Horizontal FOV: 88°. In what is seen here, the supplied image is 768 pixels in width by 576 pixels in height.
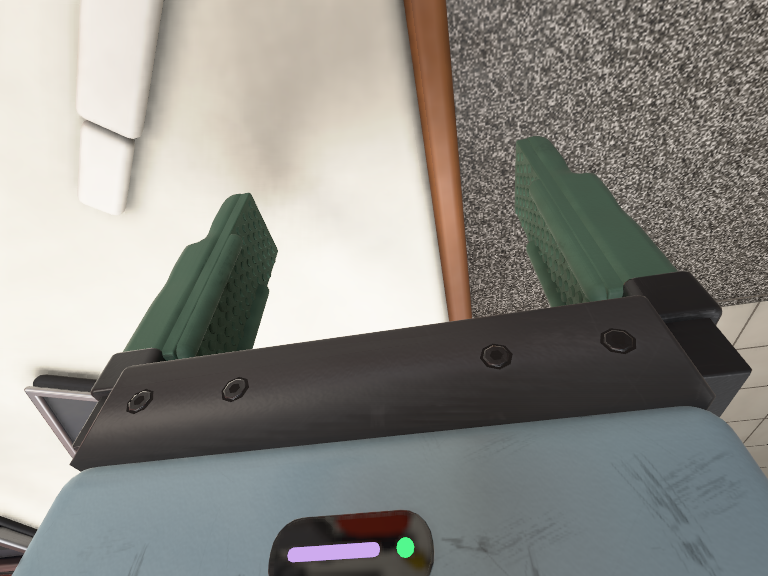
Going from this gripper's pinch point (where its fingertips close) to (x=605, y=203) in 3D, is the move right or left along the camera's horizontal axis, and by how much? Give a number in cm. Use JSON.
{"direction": "right", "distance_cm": 5.5}

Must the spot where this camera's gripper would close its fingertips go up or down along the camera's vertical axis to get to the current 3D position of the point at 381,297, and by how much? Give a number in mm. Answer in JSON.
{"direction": "down", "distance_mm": 38}

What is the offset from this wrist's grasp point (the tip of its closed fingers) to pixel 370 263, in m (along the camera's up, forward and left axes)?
(-0.020, 0.052, 0.007)

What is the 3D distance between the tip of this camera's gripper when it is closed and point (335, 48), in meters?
0.054

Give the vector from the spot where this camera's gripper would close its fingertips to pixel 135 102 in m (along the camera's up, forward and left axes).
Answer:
(0.033, -0.009, 0.088)

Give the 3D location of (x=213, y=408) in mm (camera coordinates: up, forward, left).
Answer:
(-20, 65, 28)

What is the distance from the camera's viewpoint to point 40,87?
0.145m

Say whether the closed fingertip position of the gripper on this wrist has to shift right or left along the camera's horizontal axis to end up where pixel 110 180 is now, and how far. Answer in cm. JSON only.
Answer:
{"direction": "left", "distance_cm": 11.1}

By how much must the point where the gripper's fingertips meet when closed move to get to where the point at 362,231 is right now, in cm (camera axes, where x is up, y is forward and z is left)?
(-0.6, 3.8, 1.1)

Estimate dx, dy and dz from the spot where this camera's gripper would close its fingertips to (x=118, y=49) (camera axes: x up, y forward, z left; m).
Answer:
(0.045, -0.020, 0.087)

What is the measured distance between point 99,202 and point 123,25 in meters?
0.073

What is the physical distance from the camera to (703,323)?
0.230 ft

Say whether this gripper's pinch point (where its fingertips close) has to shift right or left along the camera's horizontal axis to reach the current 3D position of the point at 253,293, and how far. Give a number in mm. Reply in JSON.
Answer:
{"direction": "left", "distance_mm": 45}

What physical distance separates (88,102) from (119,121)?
10mm

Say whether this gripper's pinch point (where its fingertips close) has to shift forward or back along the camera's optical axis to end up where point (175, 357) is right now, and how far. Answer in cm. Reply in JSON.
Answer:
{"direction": "back", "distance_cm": 5.7}

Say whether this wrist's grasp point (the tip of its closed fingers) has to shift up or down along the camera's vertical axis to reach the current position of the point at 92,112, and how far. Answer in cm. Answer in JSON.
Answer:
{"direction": "up", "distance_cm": 3.0}

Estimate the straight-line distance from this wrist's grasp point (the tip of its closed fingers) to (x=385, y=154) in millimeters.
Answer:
25

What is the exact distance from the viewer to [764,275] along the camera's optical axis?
1.197m

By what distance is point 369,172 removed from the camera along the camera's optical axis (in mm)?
168
